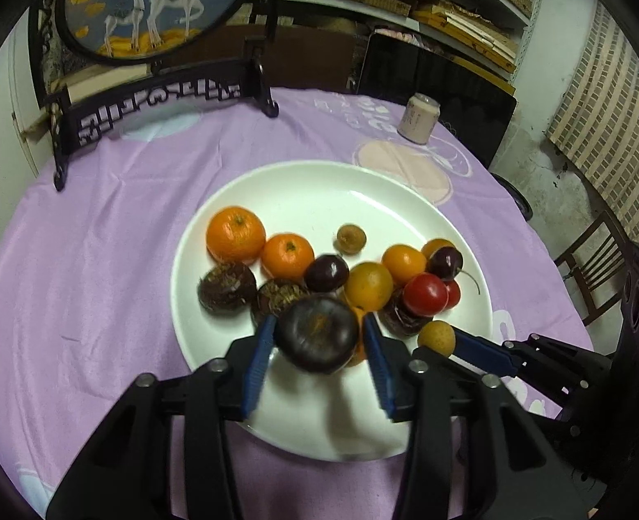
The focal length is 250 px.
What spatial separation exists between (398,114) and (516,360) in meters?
0.553

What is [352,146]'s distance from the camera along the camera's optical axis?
35.0cm

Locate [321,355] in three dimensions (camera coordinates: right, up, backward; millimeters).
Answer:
(1, -42, -105)

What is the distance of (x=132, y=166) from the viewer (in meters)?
0.247

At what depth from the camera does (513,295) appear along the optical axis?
0.772 ft

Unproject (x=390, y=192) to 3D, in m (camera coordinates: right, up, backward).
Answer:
(0.075, 0.070, -0.252)

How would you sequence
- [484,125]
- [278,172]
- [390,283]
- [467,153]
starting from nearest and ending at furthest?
1. [390,283]
2. [278,172]
3. [467,153]
4. [484,125]

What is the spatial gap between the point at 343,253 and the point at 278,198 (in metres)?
0.079

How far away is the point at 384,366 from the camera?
0.265 feet

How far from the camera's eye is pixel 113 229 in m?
0.185

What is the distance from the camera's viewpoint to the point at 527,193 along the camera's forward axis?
1.085 m

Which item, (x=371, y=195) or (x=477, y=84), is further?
(x=477, y=84)

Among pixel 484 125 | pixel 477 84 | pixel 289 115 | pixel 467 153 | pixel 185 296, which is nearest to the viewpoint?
pixel 185 296

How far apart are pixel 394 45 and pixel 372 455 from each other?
3.911 ft

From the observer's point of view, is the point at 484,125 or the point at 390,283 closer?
the point at 390,283

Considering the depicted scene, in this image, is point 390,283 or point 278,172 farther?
point 278,172

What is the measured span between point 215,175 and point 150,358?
198 mm

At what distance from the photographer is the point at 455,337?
13.8 centimetres

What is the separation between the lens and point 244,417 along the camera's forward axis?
65mm

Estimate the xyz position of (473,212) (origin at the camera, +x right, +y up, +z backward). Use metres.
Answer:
(0.221, 0.066, -0.310)

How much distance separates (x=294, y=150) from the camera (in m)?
0.313

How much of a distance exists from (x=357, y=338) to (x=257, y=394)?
0.057 meters

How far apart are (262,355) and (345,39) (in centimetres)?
115.4
